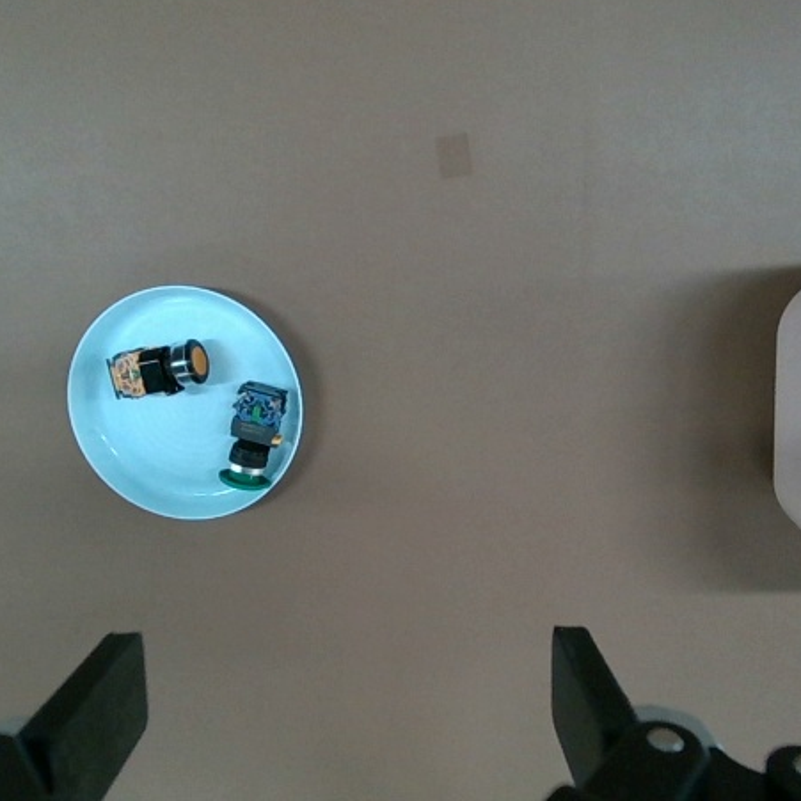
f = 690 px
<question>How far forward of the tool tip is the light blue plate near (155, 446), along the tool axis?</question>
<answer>Roughly 387 mm ahead of the tips.</answer>
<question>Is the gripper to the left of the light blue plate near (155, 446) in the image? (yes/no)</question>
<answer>No.</answer>
